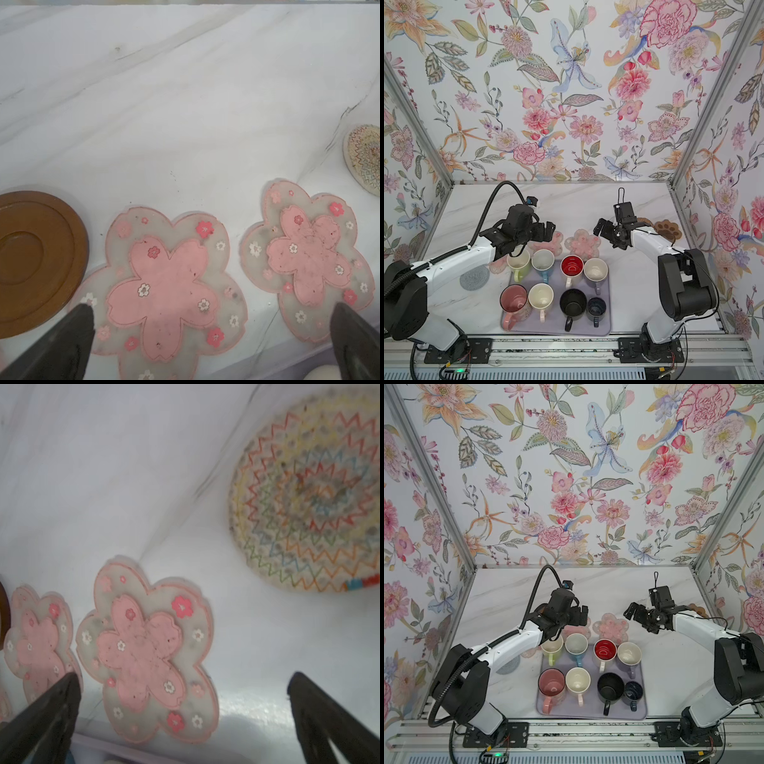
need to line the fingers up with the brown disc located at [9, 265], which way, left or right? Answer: Left.
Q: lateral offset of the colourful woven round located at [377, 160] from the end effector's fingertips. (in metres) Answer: Right 0.231 metres.
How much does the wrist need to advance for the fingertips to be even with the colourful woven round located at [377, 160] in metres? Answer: 0.253 metres.
